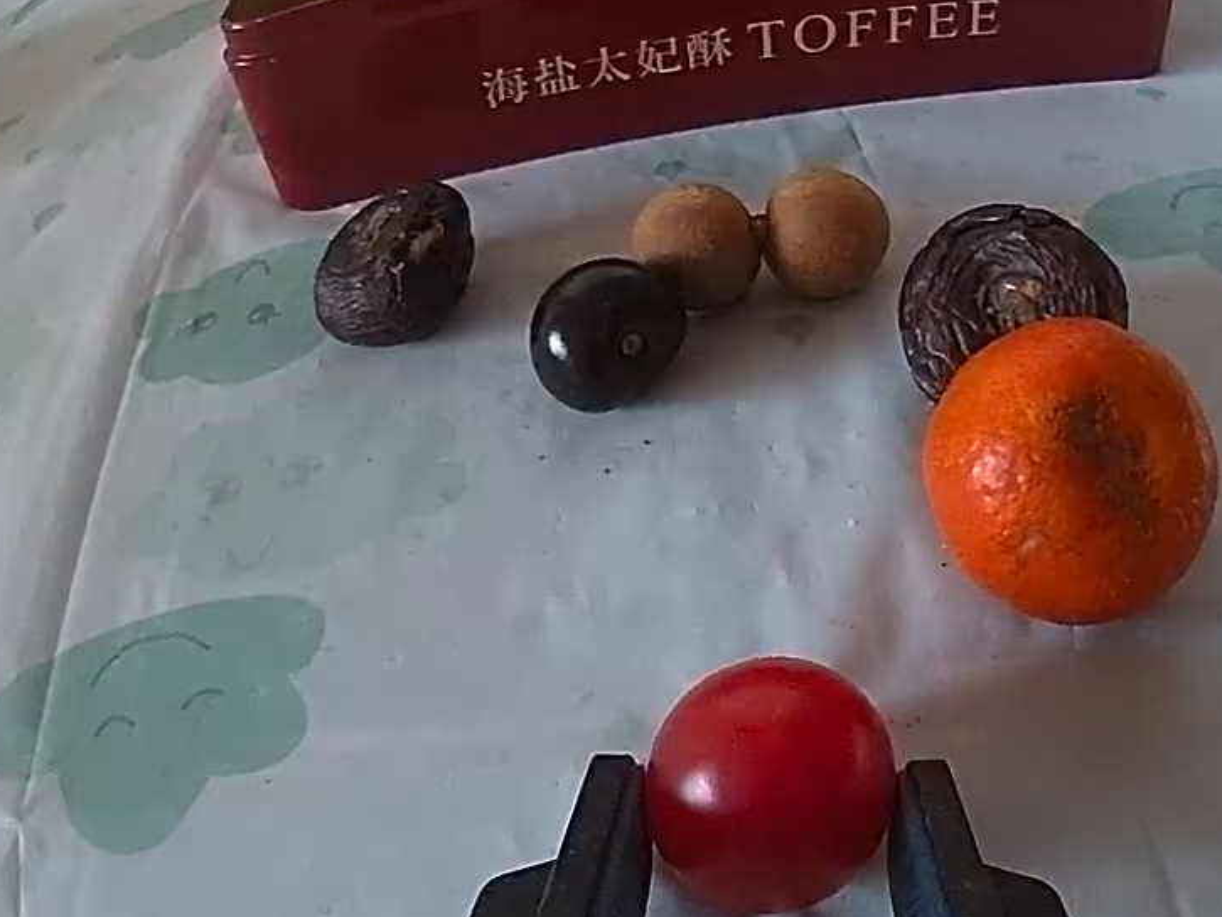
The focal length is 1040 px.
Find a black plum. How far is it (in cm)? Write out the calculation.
Position in the image: (609, 334)
Opposite edges: (546, 391), (664, 273)
Apparent span = √((664 − 546)² + (391 − 273)²) = 167 px
True span ≈ 2.8 cm
Distance = focal length × true span ÷ apparent span = 1040 × 2.8 ÷ 167 = 17.4 cm
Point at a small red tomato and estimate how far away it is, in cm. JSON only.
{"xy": [772, 784], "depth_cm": 10.5}
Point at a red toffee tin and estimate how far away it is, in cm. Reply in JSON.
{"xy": [727, 68], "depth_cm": 22.2}
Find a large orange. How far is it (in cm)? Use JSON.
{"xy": [1072, 472], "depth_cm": 12.5}
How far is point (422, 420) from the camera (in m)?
0.180
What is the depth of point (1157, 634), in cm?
14.6
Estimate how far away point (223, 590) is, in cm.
16.0
